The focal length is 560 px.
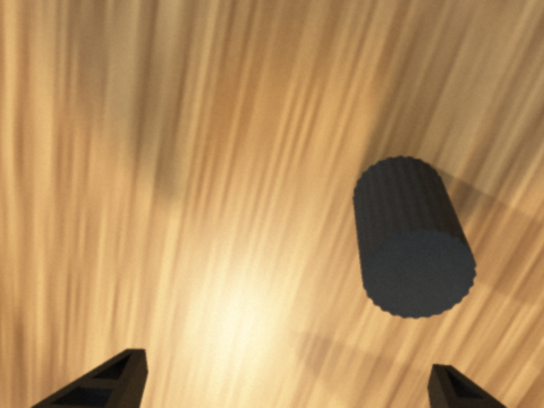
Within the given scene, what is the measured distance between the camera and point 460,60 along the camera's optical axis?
9.6cm

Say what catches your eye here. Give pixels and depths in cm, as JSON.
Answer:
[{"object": "cap", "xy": [410, 239], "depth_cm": 8.5}]

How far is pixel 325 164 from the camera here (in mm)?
108

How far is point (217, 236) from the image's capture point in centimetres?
11.8

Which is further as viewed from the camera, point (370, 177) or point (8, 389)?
point (8, 389)

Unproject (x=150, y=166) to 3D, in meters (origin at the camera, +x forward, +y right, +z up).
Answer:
(0.111, -0.024, 0.007)

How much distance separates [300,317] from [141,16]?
7.3 centimetres

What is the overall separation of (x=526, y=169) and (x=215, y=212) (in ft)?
0.202

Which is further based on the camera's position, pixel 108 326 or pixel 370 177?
pixel 108 326

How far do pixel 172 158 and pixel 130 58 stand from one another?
0.020 meters

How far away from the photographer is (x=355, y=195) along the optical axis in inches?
4.24

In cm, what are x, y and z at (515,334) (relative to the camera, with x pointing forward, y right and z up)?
(12.7, 5.6, -3.0)

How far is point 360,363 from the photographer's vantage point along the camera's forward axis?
0.442 feet

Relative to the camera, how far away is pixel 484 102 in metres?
0.100

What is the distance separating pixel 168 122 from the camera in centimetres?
10.6

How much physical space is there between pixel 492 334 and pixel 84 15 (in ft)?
0.356

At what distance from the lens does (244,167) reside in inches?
4.31
